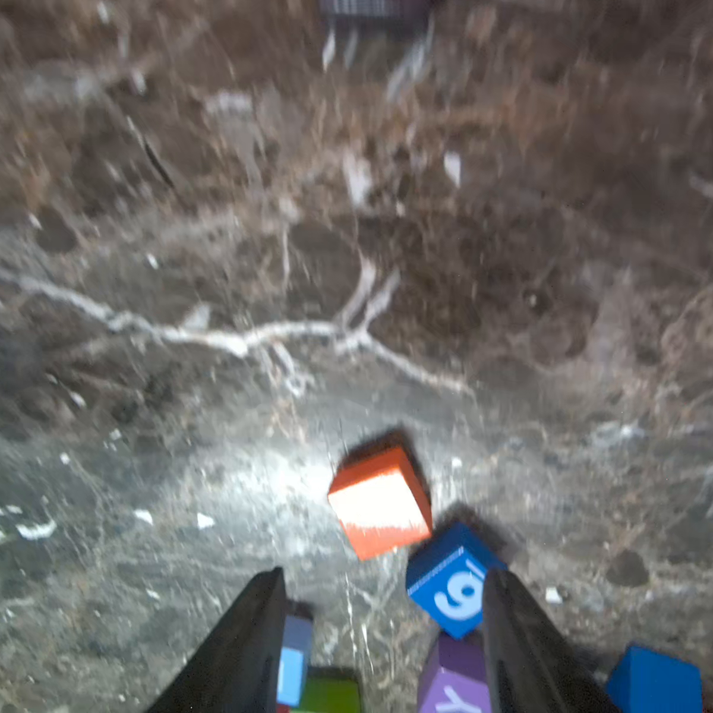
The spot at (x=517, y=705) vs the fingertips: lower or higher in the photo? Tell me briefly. The spot at (x=517, y=705) is lower in the photo.
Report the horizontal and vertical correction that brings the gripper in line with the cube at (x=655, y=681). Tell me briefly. About 11 centimetres right and 9 centimetres down.
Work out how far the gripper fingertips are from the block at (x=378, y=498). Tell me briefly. 5 centimetres, roughly.
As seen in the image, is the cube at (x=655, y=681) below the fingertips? Yes.
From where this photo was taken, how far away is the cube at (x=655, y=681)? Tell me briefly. 16 centimetres or so.
